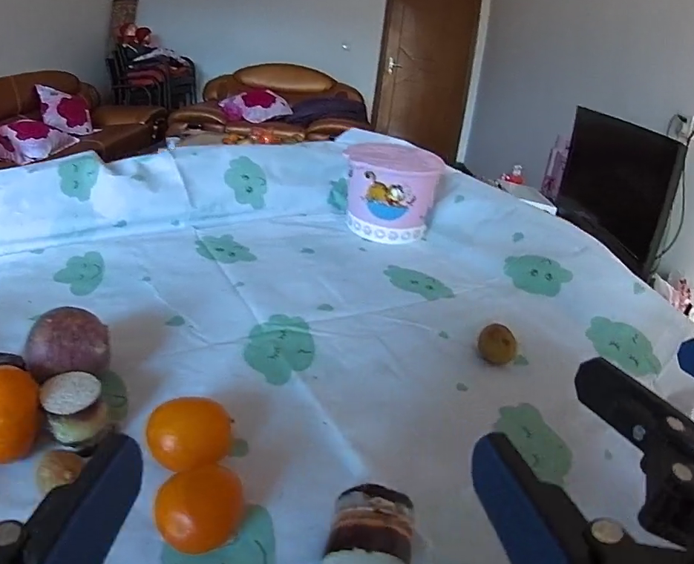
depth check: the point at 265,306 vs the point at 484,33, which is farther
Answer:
The point at 484,33.
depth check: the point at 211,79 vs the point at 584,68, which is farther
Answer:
The point at 211,79.
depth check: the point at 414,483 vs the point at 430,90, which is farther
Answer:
The point at 430,90.
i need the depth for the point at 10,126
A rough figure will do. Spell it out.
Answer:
One hundred eighty-nine centimetres.
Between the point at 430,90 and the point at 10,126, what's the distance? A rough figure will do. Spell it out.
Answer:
Three hundred fifty-one centimetres.
